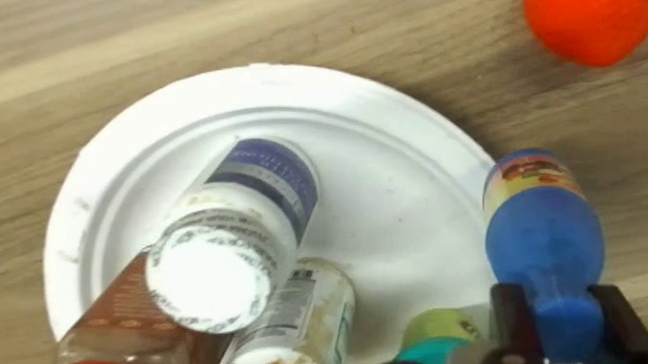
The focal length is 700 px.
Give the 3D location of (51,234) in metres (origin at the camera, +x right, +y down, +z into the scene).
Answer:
(-0.109, 0.022, 0.304)

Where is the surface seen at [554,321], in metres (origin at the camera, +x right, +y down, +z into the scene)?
(0.051, 0.031, 0.149)

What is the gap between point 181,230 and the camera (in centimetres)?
22.2

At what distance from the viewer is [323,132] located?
284mm

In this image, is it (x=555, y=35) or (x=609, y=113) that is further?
(x=609, y=113)

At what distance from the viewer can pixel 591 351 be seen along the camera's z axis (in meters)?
0.15

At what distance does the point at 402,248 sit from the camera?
0.995ft

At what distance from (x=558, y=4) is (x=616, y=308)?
0.393ft

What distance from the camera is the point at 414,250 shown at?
0.993ft

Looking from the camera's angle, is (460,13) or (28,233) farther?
(28,233)

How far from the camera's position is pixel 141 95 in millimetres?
299

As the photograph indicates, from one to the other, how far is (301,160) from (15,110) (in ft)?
0.39

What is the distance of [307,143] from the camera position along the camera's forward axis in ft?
0.95

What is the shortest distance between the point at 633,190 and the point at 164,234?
0.19 m

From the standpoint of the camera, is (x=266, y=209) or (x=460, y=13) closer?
(x=266, y=209)

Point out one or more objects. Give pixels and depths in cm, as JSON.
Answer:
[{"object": "blue bottle", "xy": [545, 237], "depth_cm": 18.0}, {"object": "white plate", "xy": [410, 205], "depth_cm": 29.5}, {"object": "purple-blue label", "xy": [266, 175], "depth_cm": 25.6}, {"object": "stained white bottle", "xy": [300, 318], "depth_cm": 26.2}]

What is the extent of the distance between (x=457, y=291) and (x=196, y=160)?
0.12 meters

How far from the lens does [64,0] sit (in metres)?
0.29
